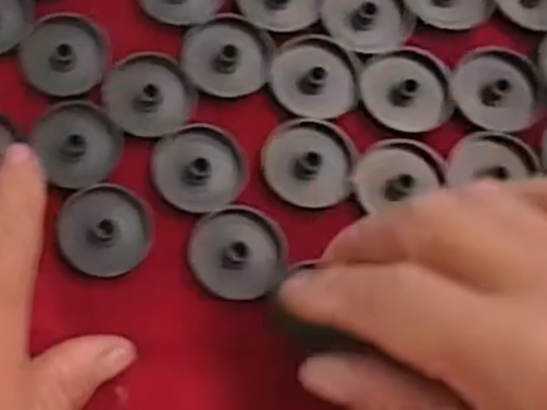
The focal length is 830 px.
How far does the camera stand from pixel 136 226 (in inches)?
11.58

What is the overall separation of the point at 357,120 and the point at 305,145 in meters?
0.022

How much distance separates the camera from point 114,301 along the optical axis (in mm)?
288

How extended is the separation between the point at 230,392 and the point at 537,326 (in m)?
0.110

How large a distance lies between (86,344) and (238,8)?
0.143 metres

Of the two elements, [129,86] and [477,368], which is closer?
[477,368]

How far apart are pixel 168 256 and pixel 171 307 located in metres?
0.018

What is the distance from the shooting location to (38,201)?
0.272m

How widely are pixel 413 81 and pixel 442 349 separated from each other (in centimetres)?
13.2

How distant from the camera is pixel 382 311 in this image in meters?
0.232

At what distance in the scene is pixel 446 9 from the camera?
33.8 centimetres

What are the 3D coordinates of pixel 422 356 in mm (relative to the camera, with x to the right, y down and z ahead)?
(37, 39, 226)

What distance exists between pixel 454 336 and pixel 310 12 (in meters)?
0.155

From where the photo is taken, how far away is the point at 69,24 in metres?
0.311

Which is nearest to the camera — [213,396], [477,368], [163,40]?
[477,368]

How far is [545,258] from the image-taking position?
233 mm

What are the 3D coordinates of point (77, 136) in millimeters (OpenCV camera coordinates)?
(-71, -25, 296)

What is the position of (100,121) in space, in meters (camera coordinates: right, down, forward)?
(-0.063, -0.031, 0.300)

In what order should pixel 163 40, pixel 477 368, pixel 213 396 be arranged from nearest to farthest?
1. pixel 477 368
2. pixel 213 396
3. pixel 163 40

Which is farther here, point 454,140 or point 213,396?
point 454,140

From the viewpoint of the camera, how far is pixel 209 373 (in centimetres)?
28.7

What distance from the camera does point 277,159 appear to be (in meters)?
0.313

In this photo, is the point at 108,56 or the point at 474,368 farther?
the point at 108,56
